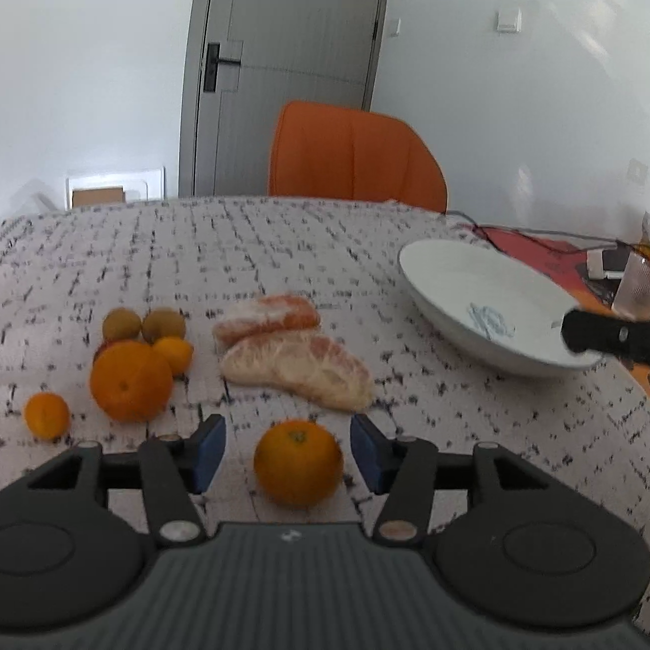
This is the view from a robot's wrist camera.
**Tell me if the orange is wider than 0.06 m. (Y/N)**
N

